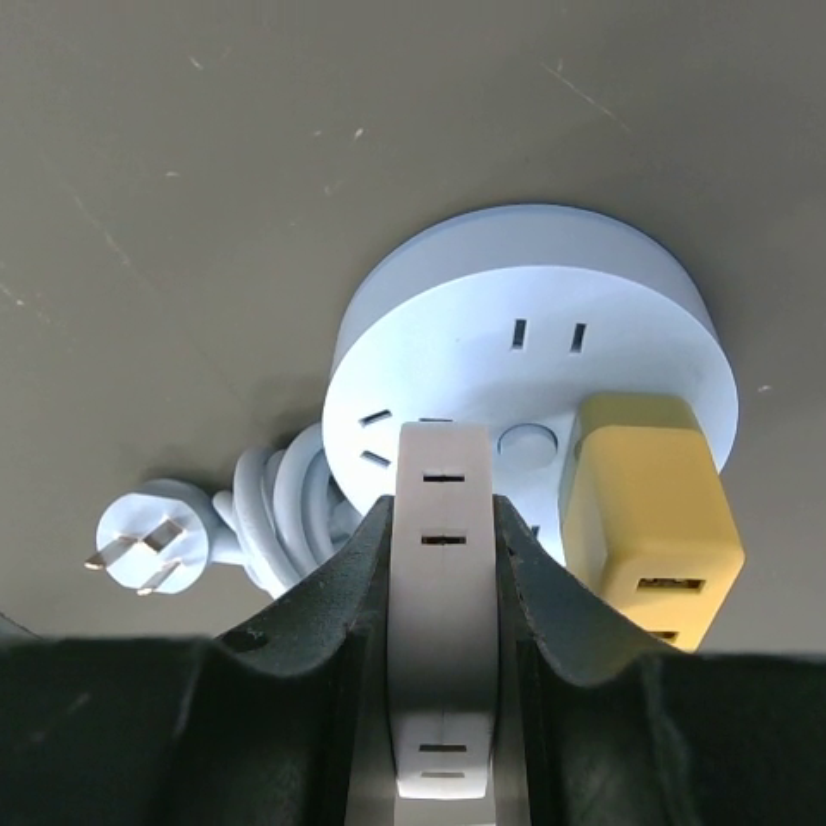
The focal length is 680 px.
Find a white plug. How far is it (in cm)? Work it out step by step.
Location: (160, 532)
Opposite edges: (132, 588), (185, 484)
Size in the image = √((185 - 132)² + (588 - 484)²) = 117 px
True size ≈ 3.7 cm
Distance = focal length · true size / size in the image = 680 · 3.7 / 117 = 21.5 cm
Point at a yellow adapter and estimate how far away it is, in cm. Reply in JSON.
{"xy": [649, 534], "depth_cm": 12.4}
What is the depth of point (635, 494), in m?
0.13
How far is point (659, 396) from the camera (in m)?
0.15
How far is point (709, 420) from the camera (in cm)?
15.7
